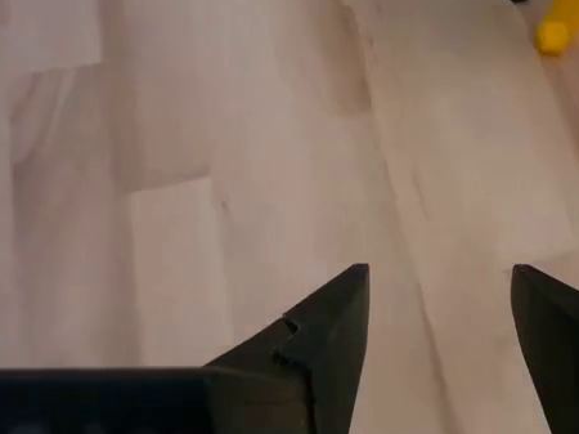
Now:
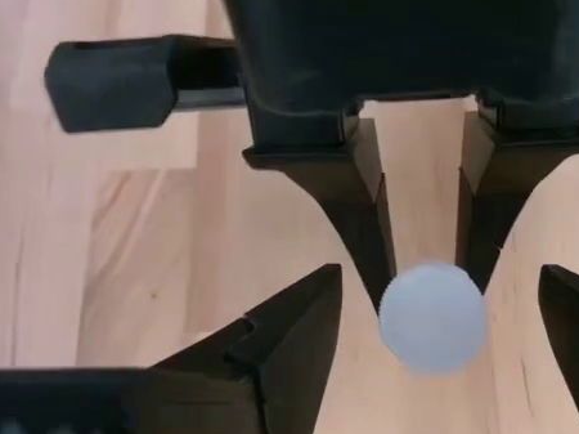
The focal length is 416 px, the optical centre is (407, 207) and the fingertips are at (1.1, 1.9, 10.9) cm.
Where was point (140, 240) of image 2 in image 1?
[61, 127]
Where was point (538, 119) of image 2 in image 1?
out of view
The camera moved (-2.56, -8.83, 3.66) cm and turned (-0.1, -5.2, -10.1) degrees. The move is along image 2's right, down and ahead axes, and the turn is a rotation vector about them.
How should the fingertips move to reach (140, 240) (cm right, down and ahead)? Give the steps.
In image 1: (61, 127)
Lens distortion: small
Corrected for the turn = (61, 127) rotated by (0.1, 5.2, 10.1) degrees = (138, 79)
Parallax in y = 79 - 240 = -161 px
Pixels from centre = 79 - 207 = -128 px
Depth = (focal length · move down - pixels from centre · move ahead) / parallax = (416 · (-8.83) - (-128) · 3.66) / (-161) = (-3673.28 - (-468.48)) / (-161) = -3204.8 / (-161) = 19.9 cm
Right of the camera = (x - centre x) · depth / focal length = (140 - 407) · 19.9 / 416 = -12.8 cm
Down from the camera = (y - centre y) · depth / focal length = (240 - 207) · 19.9 / 416 = 1.6 cm
From the fingertips = (right, down, depth) - fingertips = (-12.8, 1.6, 19.9) - (1.1, 1.9, 10.9) = (-13.9, -0.3, 9.0) cm
If I closed now, would that point be between the fingertips? no
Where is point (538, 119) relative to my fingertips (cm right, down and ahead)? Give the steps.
In image 1: out of view, so can't triangulate
Depth ≈ 11.5 cm
Right of the camera = (x - centre x) · depth / focal length = (538 - 407) · 11.5 / 416 = 3.6 cm
Down from the camera = (y - centre y) · depth / focal length = (119 - 207) · 11.5 / 416 = -2.4 cm
From the fingertips = (right, down, depth) - fingertips = (3.6, -2.4, 11.5) - (1.1, 1.9, 10.9) = (2.5, -4.3, 0.6) cm
If I closed now, would that point be between the fingertips? no
